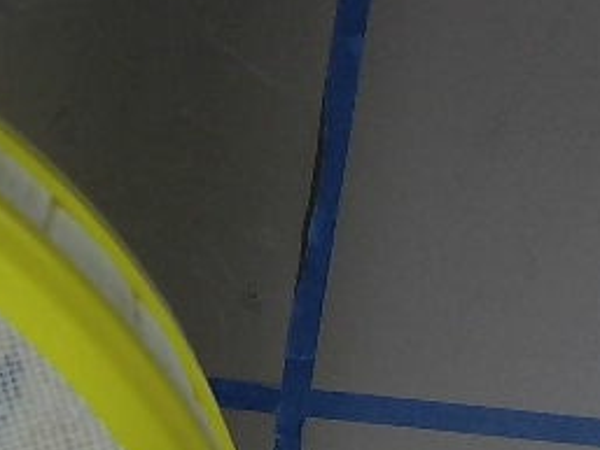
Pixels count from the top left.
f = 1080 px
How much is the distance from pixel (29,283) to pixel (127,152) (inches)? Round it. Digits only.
9
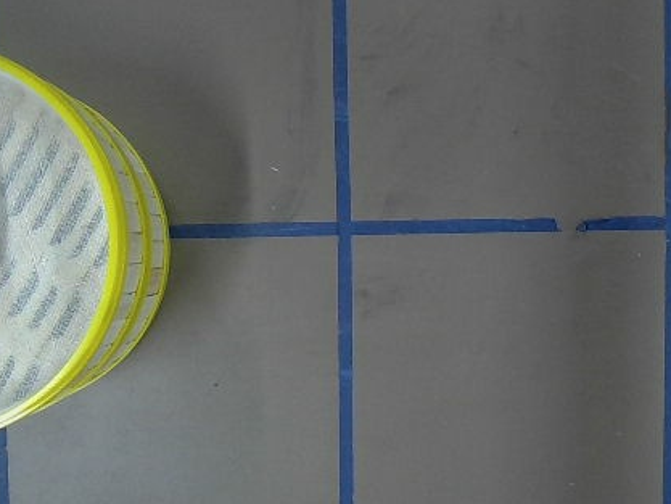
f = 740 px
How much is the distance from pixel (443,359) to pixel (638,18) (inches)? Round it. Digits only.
11
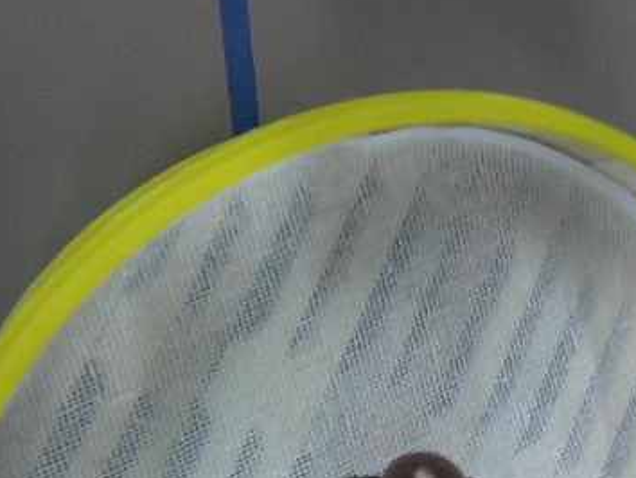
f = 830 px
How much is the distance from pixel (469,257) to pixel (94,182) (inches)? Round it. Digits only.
5
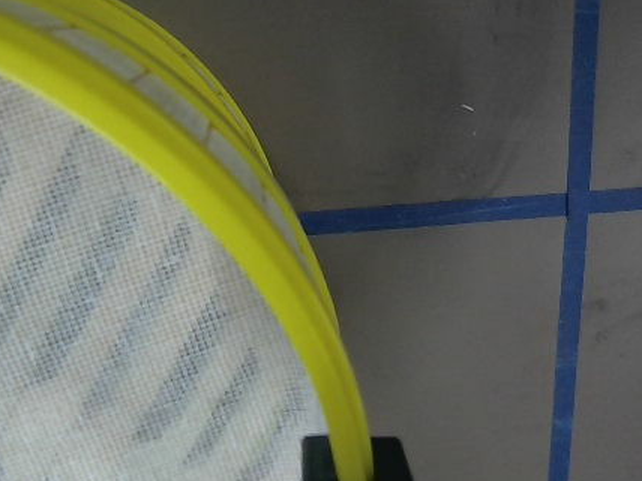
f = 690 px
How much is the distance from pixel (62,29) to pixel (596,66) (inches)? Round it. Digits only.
9
